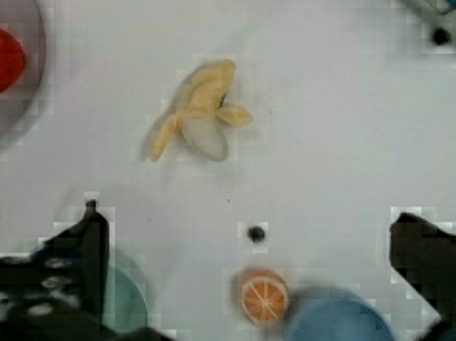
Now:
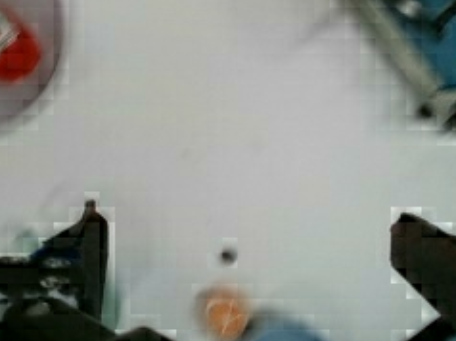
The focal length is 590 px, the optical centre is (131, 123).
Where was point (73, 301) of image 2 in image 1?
on the gripper
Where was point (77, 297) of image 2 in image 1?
on the gripper
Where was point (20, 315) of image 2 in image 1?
on the gripper
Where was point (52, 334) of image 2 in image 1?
on the gripper
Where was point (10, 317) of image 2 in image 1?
on the gripper
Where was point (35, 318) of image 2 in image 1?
on the gripper
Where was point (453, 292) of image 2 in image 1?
on the gripper
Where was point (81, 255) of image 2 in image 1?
on the gripper
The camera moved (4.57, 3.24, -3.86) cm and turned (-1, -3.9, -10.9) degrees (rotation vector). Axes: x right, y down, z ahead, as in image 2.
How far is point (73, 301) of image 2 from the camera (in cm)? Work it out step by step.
Same point in image 1: it moves with the camera, so can't triangulate
Depth ≈ 11.0 cm
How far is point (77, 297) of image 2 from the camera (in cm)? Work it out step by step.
Same point in image 1: it moves with the camera, so can't triangulate
Depth ≈ 11.1 cm
